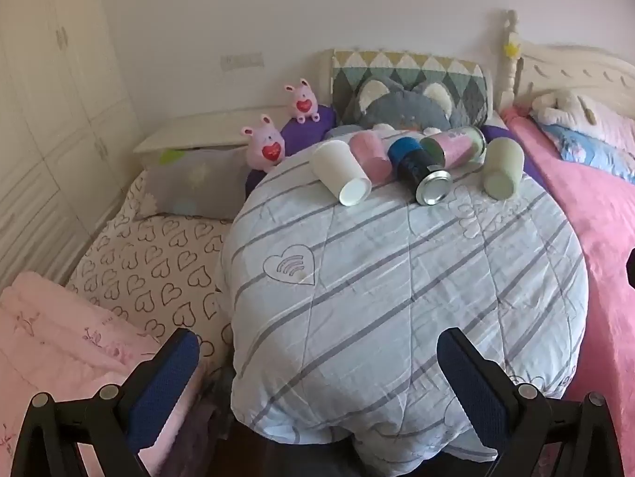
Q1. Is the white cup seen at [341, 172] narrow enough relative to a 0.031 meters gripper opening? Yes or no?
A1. No.

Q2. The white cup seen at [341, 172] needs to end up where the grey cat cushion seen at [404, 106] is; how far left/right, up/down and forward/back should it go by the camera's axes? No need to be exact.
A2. 0.29 meters to the right / 0.41 meters up / 0.53 meters forward.

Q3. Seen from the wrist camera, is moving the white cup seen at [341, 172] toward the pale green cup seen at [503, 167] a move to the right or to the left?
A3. Right.

